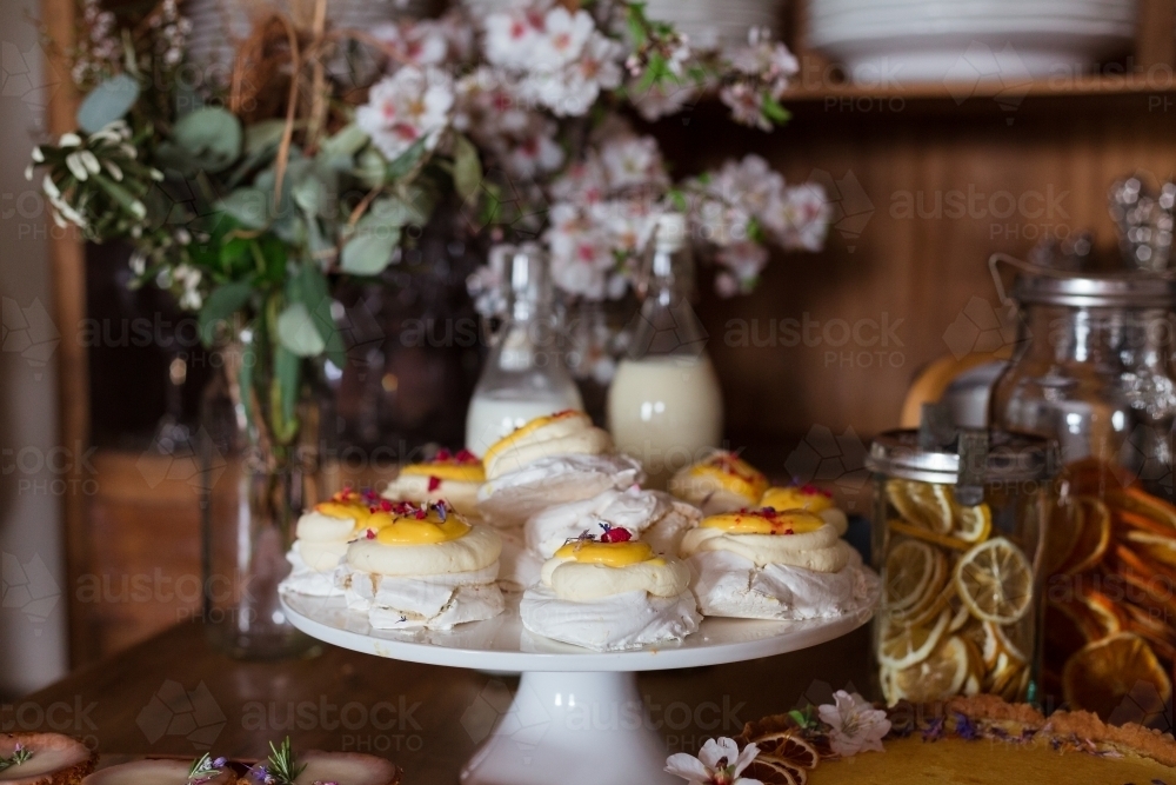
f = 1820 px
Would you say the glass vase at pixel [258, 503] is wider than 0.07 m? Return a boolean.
true
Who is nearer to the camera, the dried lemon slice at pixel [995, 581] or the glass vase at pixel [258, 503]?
the dried lemon slice
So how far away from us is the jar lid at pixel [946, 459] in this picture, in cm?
approx. 103.6 cm
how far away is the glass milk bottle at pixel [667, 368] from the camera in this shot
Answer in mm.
approx. 1233 mm
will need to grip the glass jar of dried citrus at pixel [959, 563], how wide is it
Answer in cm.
approx. 9.6 cm
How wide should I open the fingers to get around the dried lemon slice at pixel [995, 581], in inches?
approx. 1.7 in
